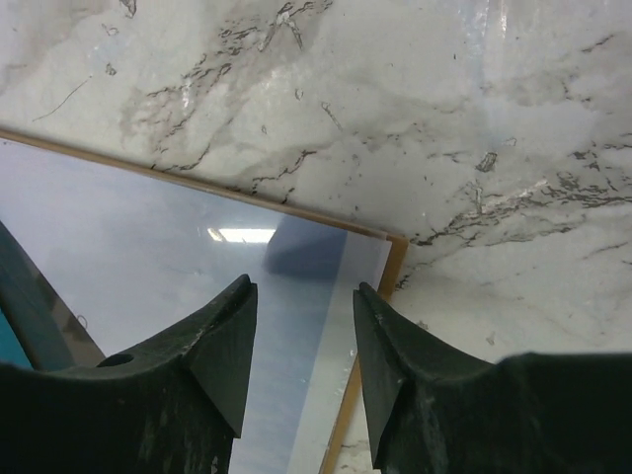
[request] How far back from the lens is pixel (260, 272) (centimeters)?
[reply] Around 16.9 cm.
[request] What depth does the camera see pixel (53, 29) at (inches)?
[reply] Around 5.7 in.
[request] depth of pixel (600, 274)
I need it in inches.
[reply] Around 5.5 in.
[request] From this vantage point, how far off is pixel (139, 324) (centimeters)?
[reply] Around 19.4 cm.
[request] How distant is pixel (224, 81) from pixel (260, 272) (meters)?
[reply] Around 0.078 m.
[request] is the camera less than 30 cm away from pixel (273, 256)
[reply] Yes.
